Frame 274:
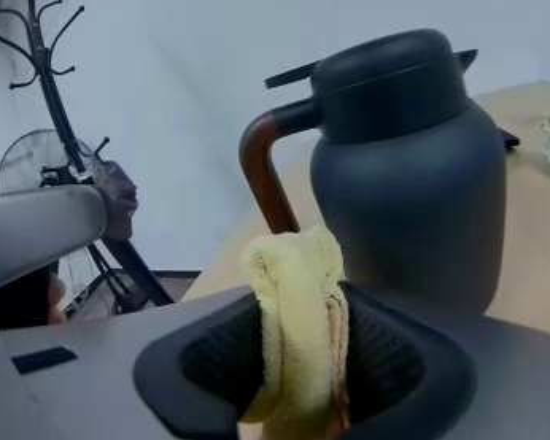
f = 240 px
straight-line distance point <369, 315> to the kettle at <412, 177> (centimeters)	6.6
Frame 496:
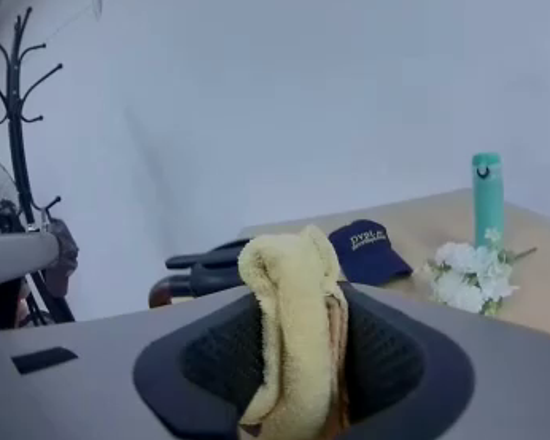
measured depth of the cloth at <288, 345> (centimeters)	9.9
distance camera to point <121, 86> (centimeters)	106.6
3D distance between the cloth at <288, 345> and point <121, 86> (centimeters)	147.7
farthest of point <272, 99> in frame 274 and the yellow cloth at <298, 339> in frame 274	point <272, 99> in frame 274
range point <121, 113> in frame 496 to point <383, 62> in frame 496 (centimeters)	133.4
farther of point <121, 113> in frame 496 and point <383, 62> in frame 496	point <121, 113> in frame 496
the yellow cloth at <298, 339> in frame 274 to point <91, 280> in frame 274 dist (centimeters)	339.8
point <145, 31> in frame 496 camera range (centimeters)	95.3
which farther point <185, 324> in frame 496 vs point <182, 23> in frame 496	point <182, 23> in frame 496
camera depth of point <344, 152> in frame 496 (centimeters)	95.3
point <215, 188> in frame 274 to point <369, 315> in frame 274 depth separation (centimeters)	123.7
